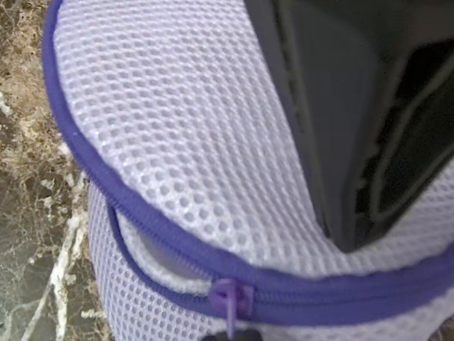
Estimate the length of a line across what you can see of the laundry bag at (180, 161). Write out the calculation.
Physical span ≈ 12.6 cm
Edge pixels: (44, 69), (432, 332)
Span in pixels = √((432 − 44)² + (332 − 69)²) = 469 px
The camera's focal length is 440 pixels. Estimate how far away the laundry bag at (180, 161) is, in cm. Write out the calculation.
Distance from the camera = focal length × physical span ÷ span in pixels = 440 × 12.6 ÷ 469 = 11.8 cm
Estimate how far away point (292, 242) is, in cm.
10.5
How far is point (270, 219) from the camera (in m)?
0.107
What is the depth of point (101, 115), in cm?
11.9
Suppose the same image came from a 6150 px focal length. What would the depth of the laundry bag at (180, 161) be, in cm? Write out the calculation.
Distance from the camera = focal length × physical span ÷ span in pixels = 6150 × 12.6 ÷ 469 = 165.2 cm
